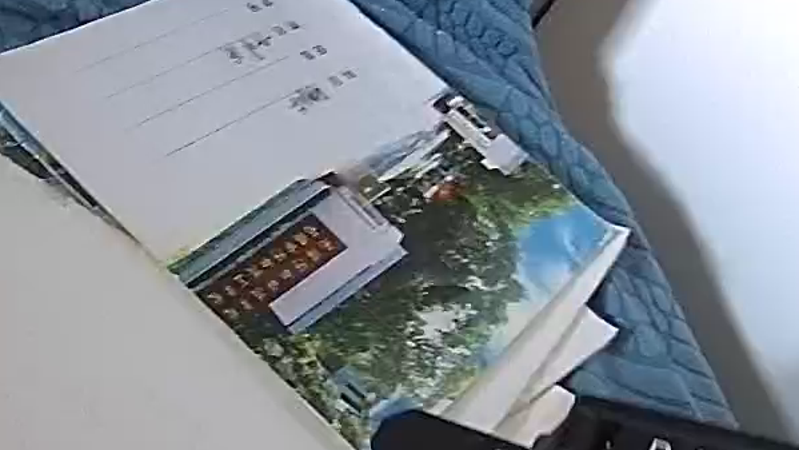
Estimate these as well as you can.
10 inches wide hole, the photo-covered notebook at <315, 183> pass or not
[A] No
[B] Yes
[B]
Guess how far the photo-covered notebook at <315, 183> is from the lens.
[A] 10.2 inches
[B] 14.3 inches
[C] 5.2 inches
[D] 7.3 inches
[B]
